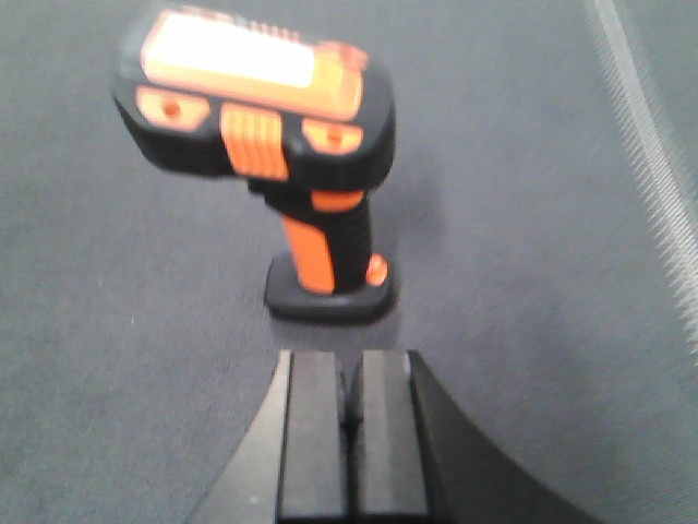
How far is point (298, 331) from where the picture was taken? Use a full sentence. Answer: The estimated depth of point (298, 331) from the camera is 32.6 cm.
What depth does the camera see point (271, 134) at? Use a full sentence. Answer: The scene depth at point (271, 134) is 17.7 cm.
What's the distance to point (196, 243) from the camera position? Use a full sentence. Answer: From the viewpoint of this photo, point (196, 243) is 36.7 cm away.
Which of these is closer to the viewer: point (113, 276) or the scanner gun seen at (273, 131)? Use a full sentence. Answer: Between point (113, 276) and the scanner gun seen at (273, 131), the one closer to the camera is the scanner gun seen at (273, 131).
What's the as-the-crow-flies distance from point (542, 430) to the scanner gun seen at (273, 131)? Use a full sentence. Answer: The distance from point (542, 430) to the scanner gun seen at (273, 131) is 21.7 cm.
